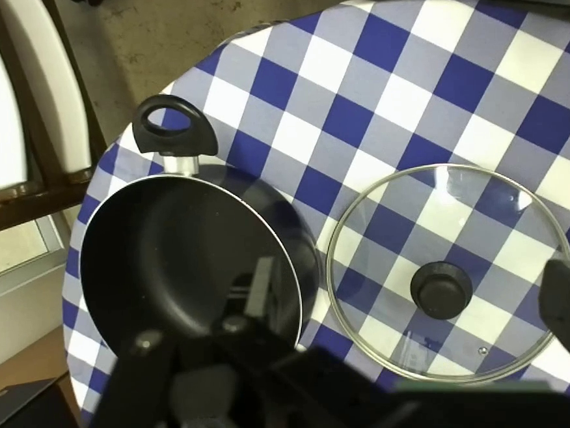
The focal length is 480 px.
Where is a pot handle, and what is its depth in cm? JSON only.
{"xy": [189, 141], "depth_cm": 44.3}
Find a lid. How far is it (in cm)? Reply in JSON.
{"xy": [446, 239], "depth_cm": 49.6}
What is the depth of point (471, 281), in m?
0.500
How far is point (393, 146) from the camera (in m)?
0.488
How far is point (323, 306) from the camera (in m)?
0.558
